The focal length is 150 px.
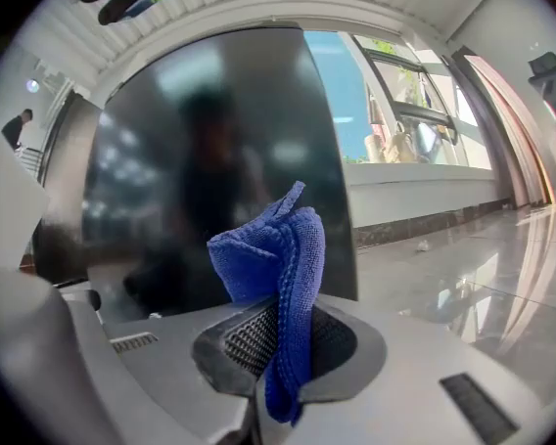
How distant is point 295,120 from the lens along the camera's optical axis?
12.2cm

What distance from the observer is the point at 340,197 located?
12.3 centimetres

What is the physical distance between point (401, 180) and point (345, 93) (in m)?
1.173

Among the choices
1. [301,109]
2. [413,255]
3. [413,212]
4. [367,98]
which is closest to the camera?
[301,109]

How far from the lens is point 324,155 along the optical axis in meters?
0.122

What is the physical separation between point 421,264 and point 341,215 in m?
0.392

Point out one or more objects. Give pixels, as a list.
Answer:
- blue cloth [275, 261]

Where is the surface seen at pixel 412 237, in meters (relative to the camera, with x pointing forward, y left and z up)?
(0.578, -0.684, -0.081)

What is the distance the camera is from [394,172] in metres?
0.575

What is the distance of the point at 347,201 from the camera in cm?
12.3

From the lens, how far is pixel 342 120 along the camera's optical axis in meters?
1.076

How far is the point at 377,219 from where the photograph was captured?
60.1 cm

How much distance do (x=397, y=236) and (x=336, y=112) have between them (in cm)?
117.5

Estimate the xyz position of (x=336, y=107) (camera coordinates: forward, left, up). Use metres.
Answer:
(1.075, -0.517, 1.068)

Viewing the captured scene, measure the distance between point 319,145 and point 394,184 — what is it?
0.715 meters

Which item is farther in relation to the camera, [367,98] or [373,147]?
[367,98]

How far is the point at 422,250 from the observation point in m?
0.370

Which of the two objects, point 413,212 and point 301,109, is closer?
point 301,109
